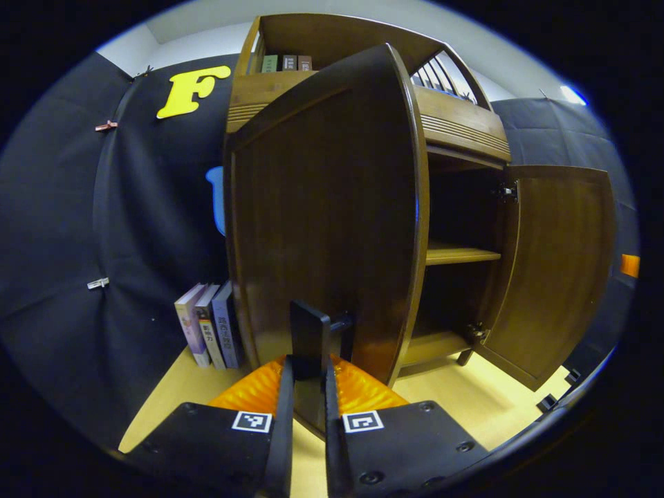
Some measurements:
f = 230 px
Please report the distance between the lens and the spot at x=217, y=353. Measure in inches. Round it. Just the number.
19
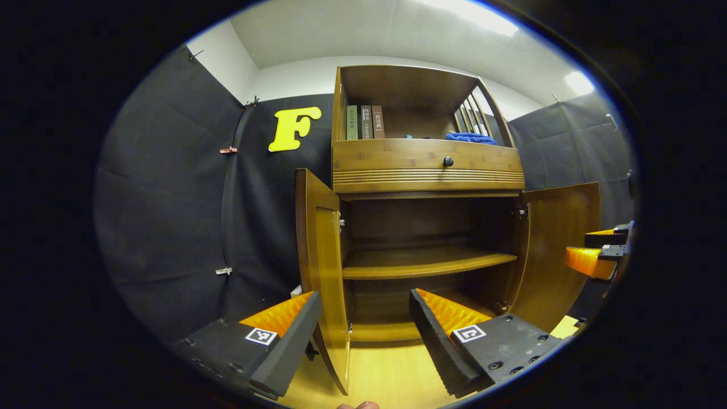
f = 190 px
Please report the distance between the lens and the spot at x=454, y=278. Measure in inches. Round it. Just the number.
29
